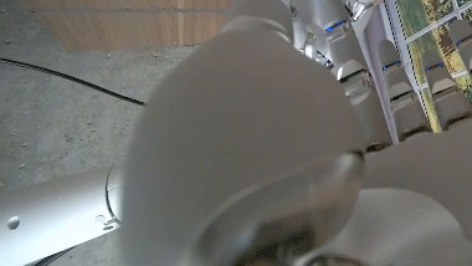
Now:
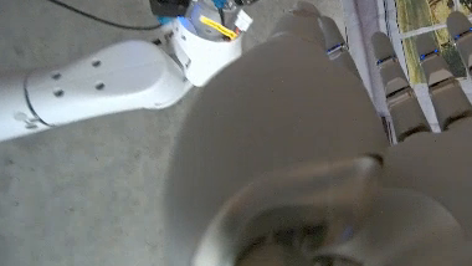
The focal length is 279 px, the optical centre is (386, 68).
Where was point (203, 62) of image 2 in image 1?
hidden
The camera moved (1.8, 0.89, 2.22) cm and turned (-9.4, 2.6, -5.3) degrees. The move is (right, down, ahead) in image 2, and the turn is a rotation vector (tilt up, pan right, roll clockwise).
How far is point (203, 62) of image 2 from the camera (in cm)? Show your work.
Same point in image 1: hidden, so can't triangulate
Depth by eye ≈ 33.1 cm
